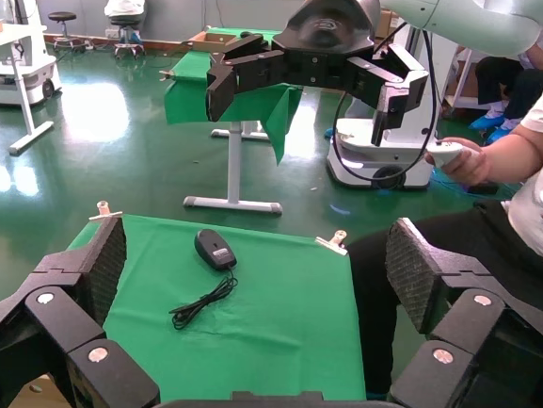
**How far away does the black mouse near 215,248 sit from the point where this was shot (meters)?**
Around 0.85 m.

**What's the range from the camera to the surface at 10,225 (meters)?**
Around 2.13 m.

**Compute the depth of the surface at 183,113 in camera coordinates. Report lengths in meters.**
Around 1.89 m.

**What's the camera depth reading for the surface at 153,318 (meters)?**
Around 0.70 m.

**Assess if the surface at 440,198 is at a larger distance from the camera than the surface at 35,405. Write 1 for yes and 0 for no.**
1

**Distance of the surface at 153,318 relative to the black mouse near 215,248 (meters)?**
Around 0.21 m.

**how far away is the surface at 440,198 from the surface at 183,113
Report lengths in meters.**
Around 1.81 m.

